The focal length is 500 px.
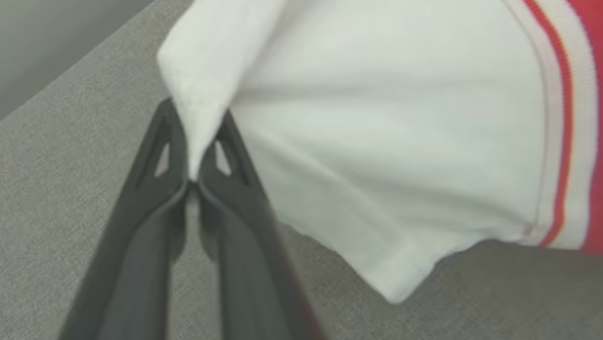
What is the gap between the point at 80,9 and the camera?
1.727 ft

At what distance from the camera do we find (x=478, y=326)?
0.837 feet

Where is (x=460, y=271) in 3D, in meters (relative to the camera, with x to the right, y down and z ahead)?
(0.070, 0.044, 0.261)

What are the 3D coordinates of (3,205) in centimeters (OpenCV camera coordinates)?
(-19.2, 2.7, 29.6)

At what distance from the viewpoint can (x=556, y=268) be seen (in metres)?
0.260

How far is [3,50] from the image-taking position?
1.633 ft

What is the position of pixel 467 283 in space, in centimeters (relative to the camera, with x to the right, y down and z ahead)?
(7.2, 4.9, 26.0)

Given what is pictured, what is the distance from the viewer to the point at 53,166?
299 millimetres

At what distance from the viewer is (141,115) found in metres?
0.301

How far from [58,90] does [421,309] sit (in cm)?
26.4

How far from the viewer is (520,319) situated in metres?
0.256

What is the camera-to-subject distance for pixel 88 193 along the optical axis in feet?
0.944

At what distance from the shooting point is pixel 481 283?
26.0cm
